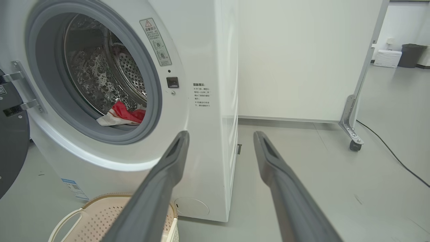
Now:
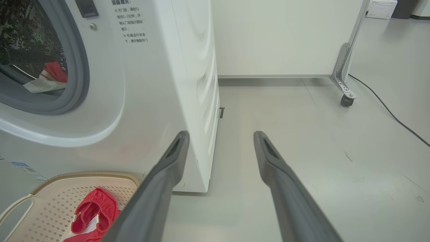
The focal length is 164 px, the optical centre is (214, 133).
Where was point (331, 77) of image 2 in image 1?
[339, 123]
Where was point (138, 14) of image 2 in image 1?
[207, 92]
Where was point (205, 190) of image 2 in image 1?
[226, 220]
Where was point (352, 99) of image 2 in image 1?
[360, 145]
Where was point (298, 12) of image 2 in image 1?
[309, 70]
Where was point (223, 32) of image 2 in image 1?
[245, 82]
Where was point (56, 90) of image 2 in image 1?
[120, 125]
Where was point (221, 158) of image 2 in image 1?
[240, 191]
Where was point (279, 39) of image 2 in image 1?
[292, 89]
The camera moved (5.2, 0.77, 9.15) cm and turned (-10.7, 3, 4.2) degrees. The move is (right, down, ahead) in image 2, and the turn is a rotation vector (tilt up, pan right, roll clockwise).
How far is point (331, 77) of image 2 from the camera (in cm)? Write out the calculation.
Match in image 1: (339, 123)
Lens distortion: small
Without the rotation = (339, 123) rotated by (10.7, -3, -4.2) degrees = (328, 84)
Disparity in y = 84 - 77 = 7 px, too small to triangulate
Estimated depth ≈ 80.4 cm
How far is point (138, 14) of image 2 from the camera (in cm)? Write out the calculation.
Match in image 1: (207, 92)
Lens distortion: small
Without the rotation = (207, 92) rotated by (10.7, -3, -4.2) degrees = (193, 58)
Disparity in x = 193 - 138 = 55 px
Pixels from centre = 193 - 214 = -21 px
Depth = (focal length × move right - pixels from centre × move ahead) / disparity = (164 × 5.2 - (-21) × 9.15) / 55 = (852.8 - (-192.15)) / 55 = 1044.95 / 55 = 19.0 cm
